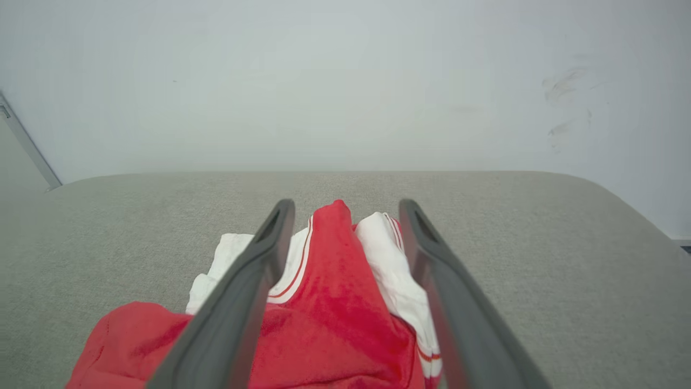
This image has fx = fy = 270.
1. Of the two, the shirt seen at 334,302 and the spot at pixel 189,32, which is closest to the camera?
The shirt seen at 334,302.
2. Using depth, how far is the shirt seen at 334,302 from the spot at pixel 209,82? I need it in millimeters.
593 millimeters.
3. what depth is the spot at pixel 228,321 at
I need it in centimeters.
6.2 centimeters.
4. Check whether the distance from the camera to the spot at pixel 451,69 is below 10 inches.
Nope.
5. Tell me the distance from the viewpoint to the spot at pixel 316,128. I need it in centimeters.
61.9 centimeters.
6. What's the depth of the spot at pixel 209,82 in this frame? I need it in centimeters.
59.8 centimeters.
